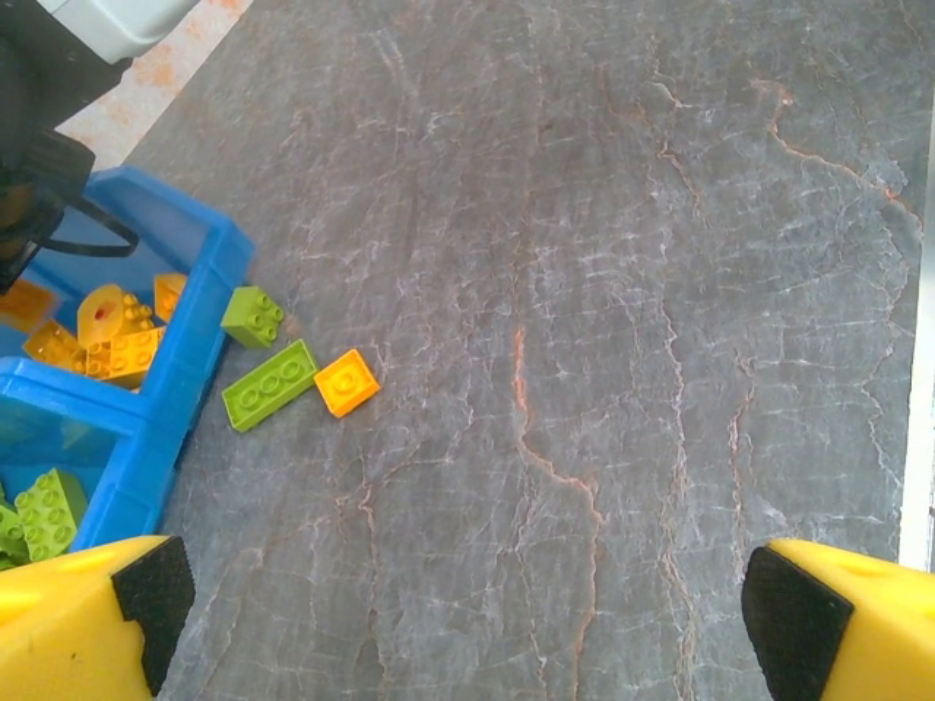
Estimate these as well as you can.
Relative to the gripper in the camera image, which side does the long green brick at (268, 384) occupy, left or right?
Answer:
left
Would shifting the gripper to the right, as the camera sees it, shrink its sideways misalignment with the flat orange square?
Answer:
no
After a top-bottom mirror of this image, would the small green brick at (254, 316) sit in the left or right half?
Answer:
left
